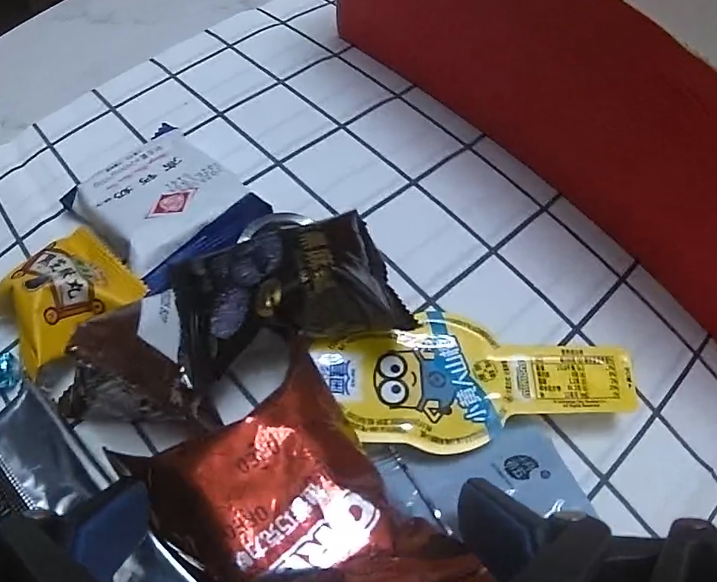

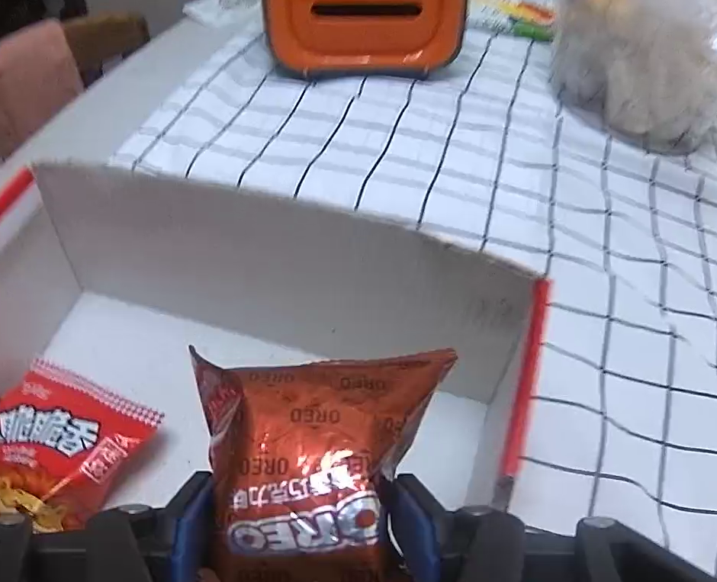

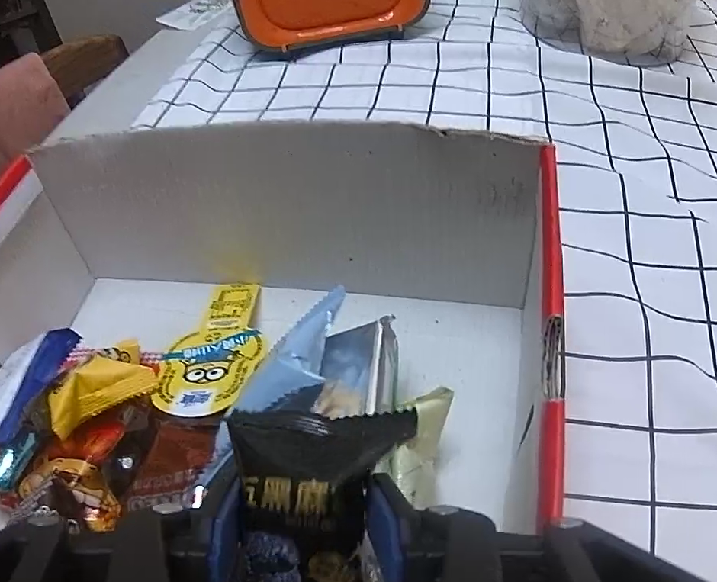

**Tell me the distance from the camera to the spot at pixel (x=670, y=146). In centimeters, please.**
39.5

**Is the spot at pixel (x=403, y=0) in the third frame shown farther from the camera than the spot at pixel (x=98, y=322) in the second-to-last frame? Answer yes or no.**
yes

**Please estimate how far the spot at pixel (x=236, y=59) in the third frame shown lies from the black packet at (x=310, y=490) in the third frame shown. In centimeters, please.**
52.6

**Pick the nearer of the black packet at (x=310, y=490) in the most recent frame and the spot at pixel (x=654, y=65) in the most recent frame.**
black packet at (x=310, y=490) in the most recent frame

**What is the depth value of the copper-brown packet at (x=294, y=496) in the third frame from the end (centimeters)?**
12.4

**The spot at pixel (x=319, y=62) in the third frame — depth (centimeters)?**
52.1

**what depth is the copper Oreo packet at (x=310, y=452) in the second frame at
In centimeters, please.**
12.3

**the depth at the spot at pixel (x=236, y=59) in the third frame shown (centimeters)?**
55.0

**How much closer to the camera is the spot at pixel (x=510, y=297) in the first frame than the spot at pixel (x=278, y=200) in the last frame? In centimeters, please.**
5.8

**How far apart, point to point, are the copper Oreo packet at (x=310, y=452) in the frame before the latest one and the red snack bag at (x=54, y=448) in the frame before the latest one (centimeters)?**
19.2

